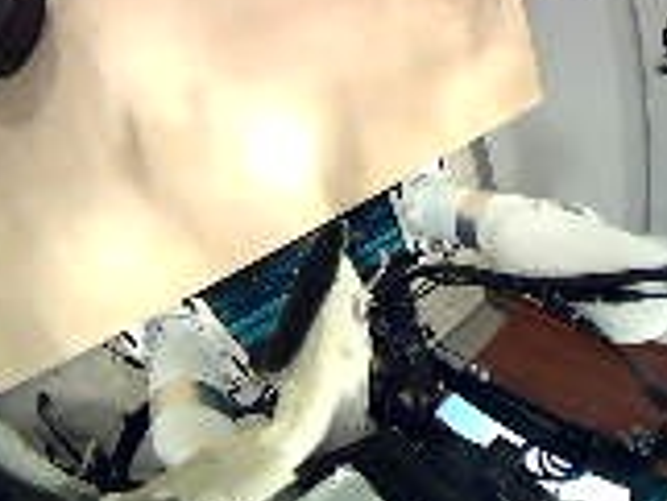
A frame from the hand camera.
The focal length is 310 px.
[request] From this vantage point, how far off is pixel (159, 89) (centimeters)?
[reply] Looks like 30.8 cm.
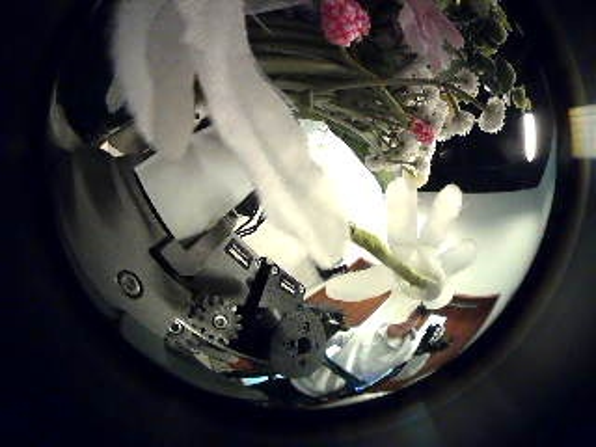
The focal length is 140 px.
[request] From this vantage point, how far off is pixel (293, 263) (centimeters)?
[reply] Looks like 103.8 cm.
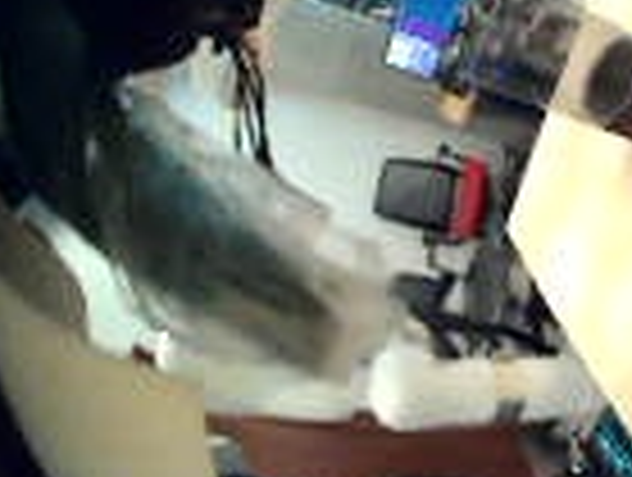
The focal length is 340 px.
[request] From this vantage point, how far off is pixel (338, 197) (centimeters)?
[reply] Looks like 243.6 cm.
